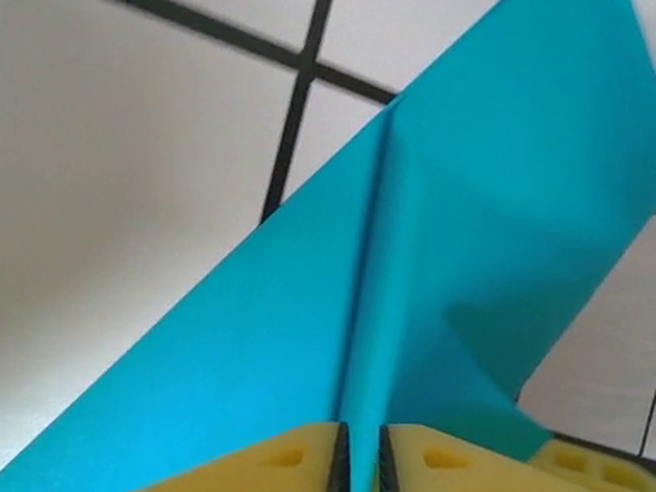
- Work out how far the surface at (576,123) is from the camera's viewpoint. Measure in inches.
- Close to 7.2 in.
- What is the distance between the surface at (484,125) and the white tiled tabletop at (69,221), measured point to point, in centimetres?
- Roughly 9.8 cm.
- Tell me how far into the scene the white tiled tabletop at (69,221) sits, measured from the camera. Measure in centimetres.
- 10.4 cm or so.
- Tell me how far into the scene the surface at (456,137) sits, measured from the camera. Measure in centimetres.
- Close to 15.4 cm.
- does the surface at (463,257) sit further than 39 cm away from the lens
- No
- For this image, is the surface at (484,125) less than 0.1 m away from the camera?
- No
